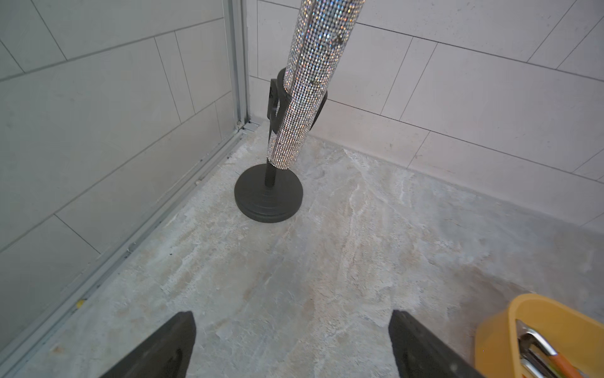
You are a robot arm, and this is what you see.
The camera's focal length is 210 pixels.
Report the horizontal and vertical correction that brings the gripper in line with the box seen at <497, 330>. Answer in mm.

right 205 and down 117

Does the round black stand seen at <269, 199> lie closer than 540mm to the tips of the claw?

yes

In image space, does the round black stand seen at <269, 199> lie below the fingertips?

no

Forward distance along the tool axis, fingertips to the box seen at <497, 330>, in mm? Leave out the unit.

70

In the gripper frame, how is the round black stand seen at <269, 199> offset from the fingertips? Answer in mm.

left 36, down 57 and forward 222

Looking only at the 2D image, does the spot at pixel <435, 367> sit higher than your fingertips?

no

